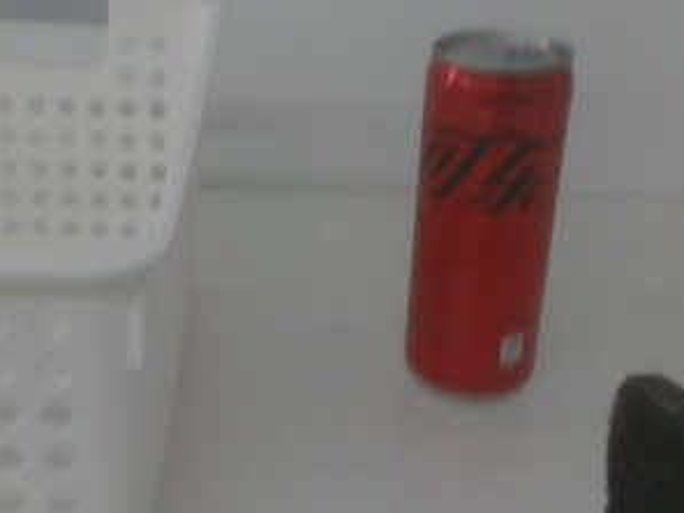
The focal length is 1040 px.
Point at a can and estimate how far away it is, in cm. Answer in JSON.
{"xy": [488, 213], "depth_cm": 40.1}
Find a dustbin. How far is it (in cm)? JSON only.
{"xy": [51, 218], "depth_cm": 52.2}
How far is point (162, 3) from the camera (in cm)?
47.5
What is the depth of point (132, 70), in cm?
48.7
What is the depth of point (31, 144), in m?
0.505
